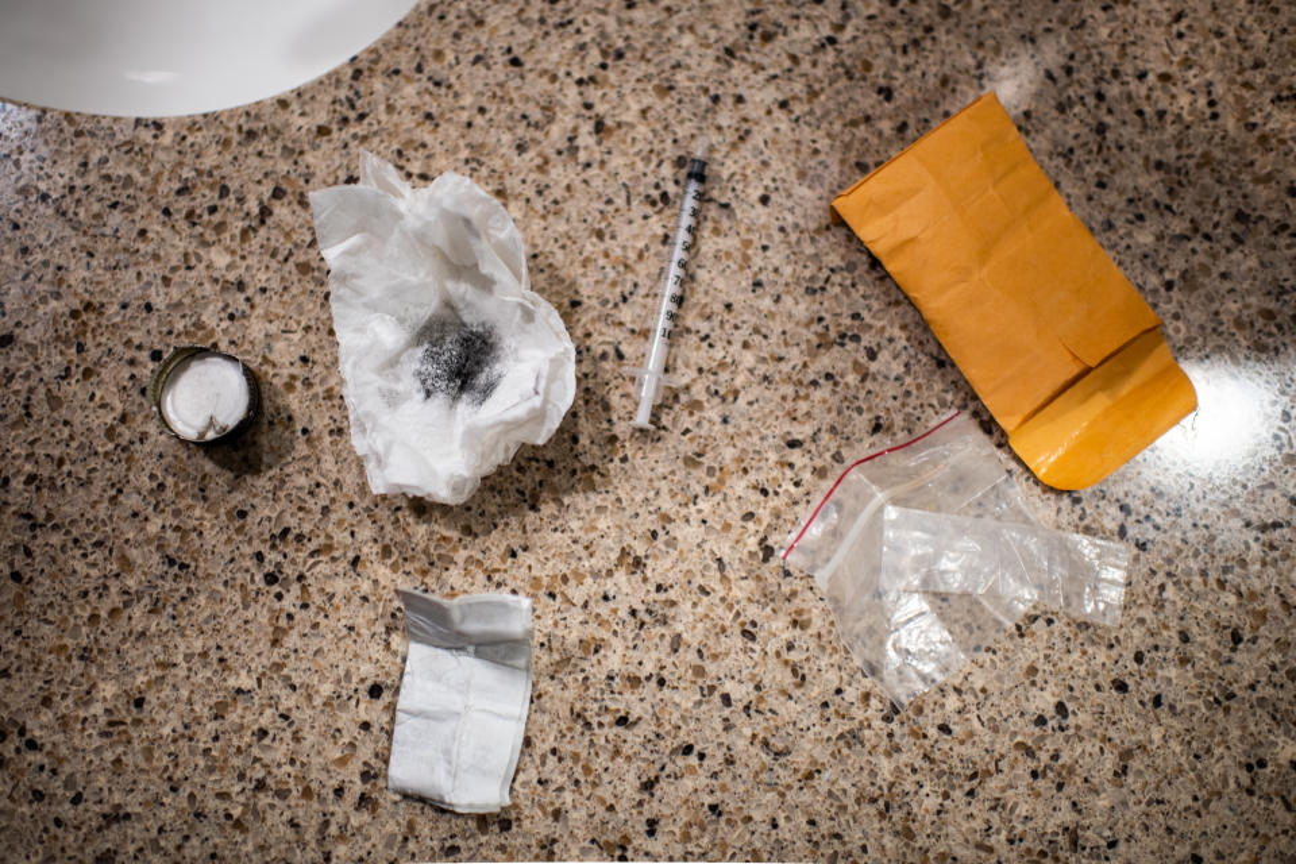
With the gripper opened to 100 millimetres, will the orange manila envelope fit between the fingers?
yes
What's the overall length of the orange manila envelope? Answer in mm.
139 millimetres
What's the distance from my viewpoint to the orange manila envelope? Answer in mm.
328 millimetres
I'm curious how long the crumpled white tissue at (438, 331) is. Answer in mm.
115 millimetres
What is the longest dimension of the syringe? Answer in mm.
103 millimetres
